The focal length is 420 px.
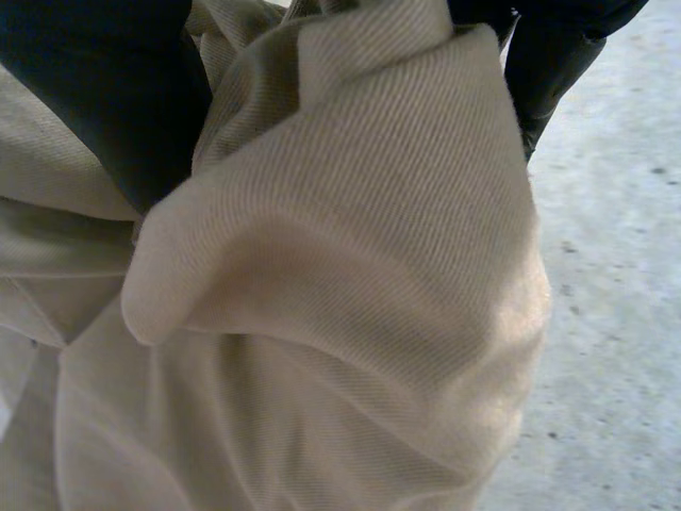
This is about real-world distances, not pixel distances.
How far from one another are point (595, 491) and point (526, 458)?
0.066 metres

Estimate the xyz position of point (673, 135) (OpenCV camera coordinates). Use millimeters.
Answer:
(471, -163, 582)

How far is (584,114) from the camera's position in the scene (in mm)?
602

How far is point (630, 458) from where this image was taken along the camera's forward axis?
1.345 feet

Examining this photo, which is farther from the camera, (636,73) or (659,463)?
(636,73)

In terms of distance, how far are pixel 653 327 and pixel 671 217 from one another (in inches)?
6.17

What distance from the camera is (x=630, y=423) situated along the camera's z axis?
16.68 inches

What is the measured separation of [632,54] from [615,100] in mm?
111

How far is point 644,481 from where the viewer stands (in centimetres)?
40.1

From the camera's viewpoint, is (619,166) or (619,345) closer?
(619,345)

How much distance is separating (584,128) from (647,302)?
0.854 ft

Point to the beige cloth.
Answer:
(320, 299)

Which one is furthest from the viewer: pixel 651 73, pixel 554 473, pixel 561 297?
pixel 651 73

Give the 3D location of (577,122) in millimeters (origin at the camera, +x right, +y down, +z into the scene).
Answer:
(344, -185, 595)

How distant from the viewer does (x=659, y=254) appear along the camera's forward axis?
0.503 metres

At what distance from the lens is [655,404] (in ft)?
1.414

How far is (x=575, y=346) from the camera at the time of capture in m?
0.459

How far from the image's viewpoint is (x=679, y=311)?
1.549ft
